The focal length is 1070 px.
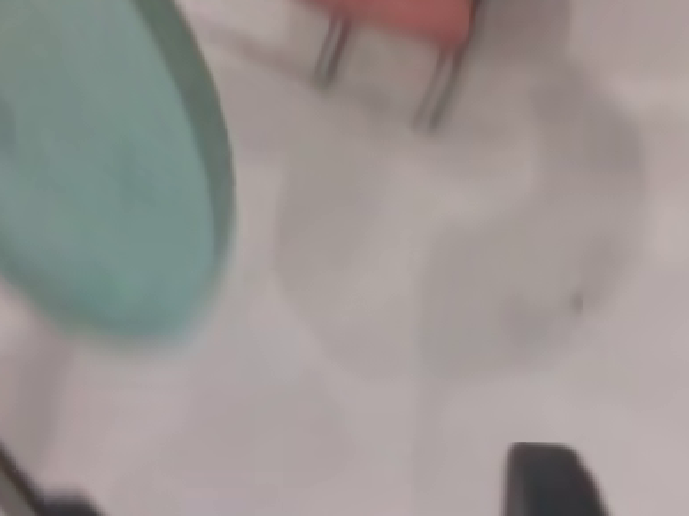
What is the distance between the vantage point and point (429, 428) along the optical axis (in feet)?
1.560

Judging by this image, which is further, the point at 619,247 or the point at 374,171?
the point at 374,171

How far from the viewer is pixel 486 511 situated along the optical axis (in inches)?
17.62

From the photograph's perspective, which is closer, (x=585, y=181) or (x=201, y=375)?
(x=585, y=181)

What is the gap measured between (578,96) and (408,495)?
0.186m

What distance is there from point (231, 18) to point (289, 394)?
9.17 inches

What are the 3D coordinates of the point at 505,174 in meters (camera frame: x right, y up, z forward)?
(0.070, 0.036, 0.474)

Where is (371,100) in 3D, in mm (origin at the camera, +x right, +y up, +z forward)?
(13, 79, 540)

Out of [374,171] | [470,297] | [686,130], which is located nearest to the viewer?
[686,130]

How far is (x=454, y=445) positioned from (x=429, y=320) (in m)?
0.058

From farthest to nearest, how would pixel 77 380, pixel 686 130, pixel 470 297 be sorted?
pixel 77 380
pixel 470 297
pixel 686 130

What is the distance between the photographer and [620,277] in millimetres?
428

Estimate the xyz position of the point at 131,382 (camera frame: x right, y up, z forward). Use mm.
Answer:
(-125, -73, 627)

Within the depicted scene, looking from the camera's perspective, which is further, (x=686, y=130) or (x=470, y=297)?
(x=470, y=297)

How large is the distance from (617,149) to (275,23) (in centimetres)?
23.8

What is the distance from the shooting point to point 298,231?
21.91 inches

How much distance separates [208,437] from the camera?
57.2 cm

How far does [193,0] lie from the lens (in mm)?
661

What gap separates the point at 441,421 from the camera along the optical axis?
18.57 inches

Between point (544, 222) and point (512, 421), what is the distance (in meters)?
0.084

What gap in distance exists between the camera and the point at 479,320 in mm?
468

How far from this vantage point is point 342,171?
543 mm

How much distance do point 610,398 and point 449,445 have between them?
3.05 inches
